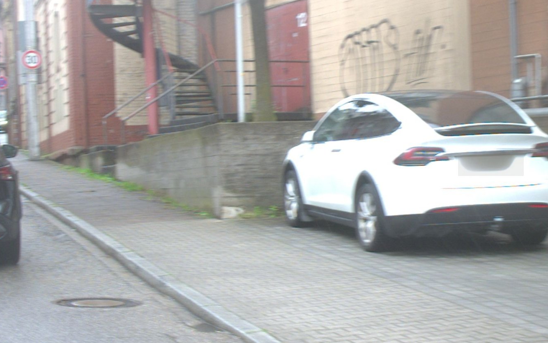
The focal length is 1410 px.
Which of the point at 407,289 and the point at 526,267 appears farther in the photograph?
the point at 526,267

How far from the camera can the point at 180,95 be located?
3355 cm

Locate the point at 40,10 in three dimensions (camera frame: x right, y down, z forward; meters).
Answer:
(-8.75, -5.96, 52.45)

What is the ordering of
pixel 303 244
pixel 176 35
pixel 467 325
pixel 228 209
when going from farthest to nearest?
pixel 176 35
pixel 228 209
pixel 303 244
pixel 467 325

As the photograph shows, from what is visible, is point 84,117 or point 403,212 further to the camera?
point 84,117

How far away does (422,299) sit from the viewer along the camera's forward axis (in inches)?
476

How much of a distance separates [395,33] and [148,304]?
1610 cm

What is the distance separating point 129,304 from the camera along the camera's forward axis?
1316 cm

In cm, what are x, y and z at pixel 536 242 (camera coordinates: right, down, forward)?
(273, 74, 1470)

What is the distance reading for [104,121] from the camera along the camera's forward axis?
3640cm

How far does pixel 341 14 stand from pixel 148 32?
780 centimetres

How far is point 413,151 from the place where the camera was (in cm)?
1427

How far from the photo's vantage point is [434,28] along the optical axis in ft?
88.9

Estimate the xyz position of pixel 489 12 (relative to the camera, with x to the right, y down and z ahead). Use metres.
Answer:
(3.88, -2.84, 25.36)

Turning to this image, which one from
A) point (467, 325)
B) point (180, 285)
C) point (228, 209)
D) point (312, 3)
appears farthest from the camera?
point (312, 3)

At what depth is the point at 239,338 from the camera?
10.7m

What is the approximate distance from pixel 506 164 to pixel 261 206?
18.8 feet

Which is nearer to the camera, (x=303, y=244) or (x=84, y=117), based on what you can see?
(x=303, y=244)

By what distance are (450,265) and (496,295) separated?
2.15 meters

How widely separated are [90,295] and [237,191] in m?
5.42

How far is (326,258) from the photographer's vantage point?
15.3 metres

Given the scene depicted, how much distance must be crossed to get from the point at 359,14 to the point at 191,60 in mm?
8242

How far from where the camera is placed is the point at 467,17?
2605cm
